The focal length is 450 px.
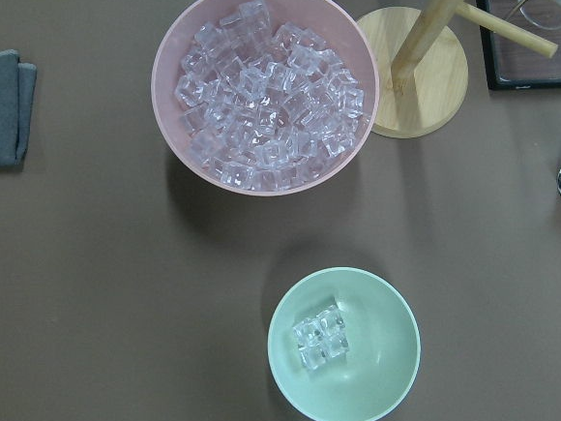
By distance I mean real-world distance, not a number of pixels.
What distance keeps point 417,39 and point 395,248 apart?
0.683 feet

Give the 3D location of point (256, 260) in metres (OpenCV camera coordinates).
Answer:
(-0.025, 0.052, 0.466)

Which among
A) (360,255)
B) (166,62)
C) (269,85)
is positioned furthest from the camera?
(360,255)

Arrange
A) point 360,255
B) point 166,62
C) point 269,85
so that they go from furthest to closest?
point 360,255, point 269,85, point 166,62

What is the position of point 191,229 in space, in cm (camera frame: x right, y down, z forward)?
(-9.2, 2.0, 46.6)

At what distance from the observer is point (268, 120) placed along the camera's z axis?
44.0 cm

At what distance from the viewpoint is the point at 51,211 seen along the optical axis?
18.26 inches

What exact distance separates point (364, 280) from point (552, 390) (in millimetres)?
231

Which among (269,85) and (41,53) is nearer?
(269,85)

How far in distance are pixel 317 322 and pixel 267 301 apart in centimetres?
5.5

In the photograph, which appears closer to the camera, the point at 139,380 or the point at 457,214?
the point at 139,380

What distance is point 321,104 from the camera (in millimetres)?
424

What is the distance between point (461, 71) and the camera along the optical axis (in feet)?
1.614

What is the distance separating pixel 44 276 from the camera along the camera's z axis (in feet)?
1.490

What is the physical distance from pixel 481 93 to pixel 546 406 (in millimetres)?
336

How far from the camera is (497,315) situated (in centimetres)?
46.7

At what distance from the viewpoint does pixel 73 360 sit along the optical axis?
444mm

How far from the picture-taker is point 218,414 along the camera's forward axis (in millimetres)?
443

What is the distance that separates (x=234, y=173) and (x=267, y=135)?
0.200 ft

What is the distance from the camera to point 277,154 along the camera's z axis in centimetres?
41.8

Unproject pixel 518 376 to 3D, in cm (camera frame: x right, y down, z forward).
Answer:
(24.3, 17.0, 45.9)

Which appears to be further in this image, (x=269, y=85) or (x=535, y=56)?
(x=535, y=56)

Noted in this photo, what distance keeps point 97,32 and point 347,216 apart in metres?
0.343
